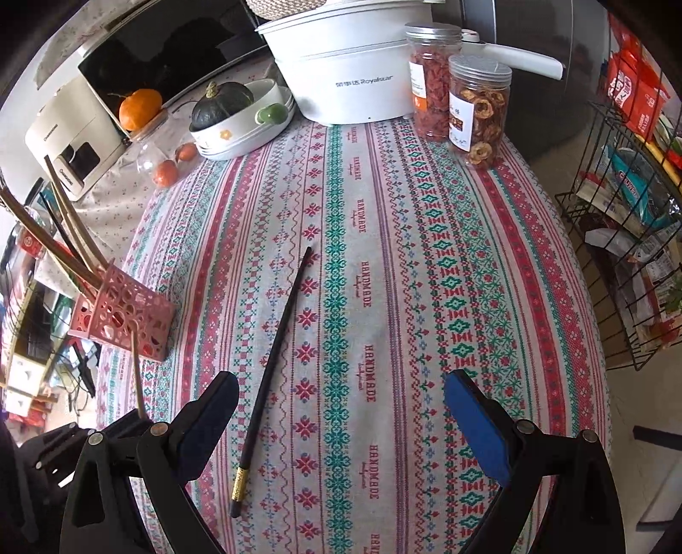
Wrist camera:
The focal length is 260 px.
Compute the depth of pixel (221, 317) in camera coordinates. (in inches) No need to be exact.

The depth is 9 inches.

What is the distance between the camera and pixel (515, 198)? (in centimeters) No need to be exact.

Maybe 20 centimeters.

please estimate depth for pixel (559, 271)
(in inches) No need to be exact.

7 inches or so.

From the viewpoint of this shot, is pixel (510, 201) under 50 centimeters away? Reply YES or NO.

YES

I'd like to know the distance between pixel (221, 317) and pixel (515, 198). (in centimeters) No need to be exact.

That's roughly 31 centimeters.

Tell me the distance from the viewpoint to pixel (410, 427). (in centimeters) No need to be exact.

Depth: 16 centimeters.

